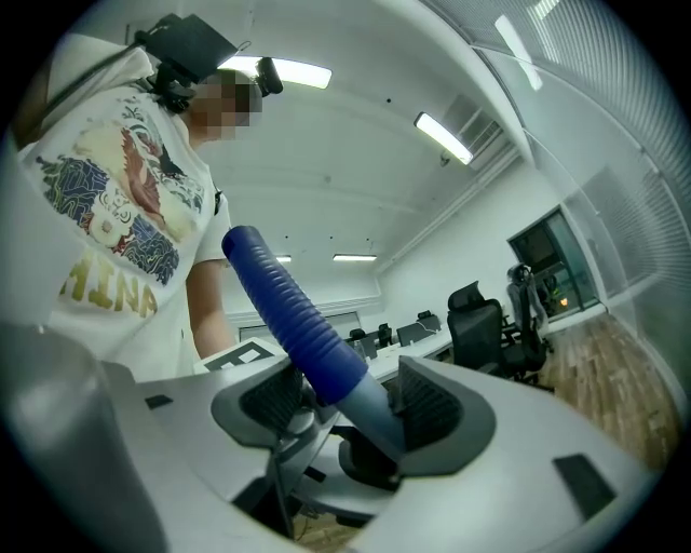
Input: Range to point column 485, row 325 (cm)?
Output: 86.6 cm.
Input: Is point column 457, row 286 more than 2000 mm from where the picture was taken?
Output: Yes.
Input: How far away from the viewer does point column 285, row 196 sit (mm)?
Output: 2655 mm.
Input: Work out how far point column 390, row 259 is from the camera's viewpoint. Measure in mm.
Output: 4849 mm.
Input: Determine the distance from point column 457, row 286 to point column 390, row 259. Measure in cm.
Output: 210.0 cm.
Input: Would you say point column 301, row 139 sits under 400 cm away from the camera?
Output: Yes.
